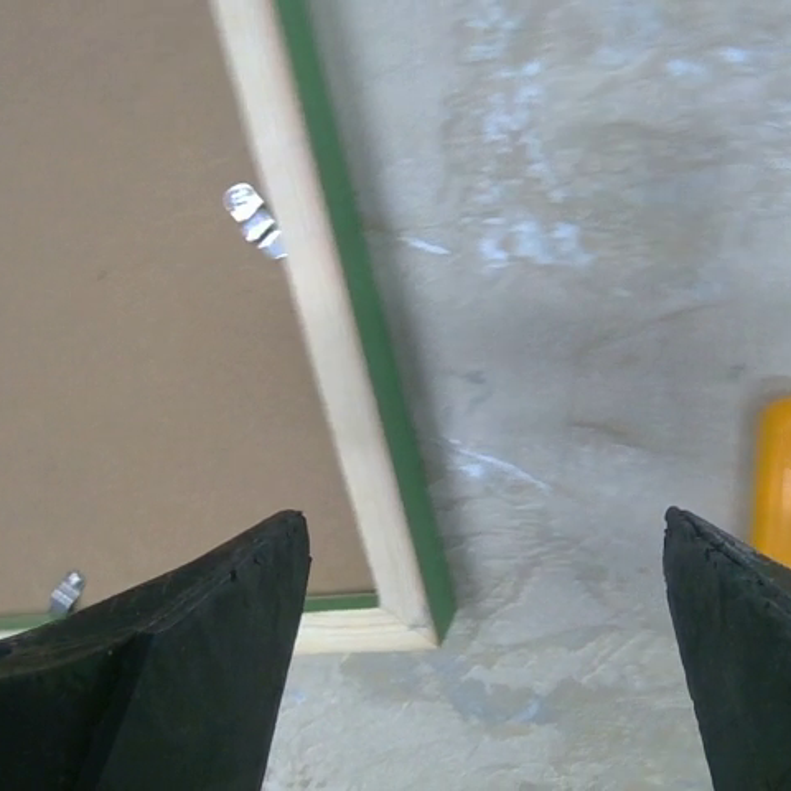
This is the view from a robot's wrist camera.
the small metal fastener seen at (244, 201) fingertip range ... 112 mm
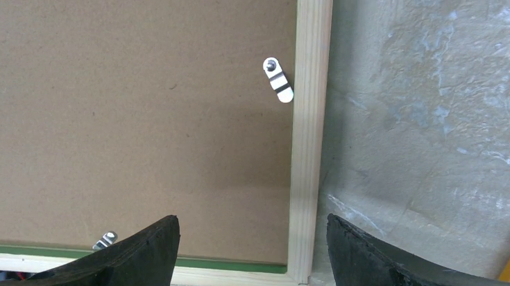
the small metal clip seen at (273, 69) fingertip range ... 80 mm
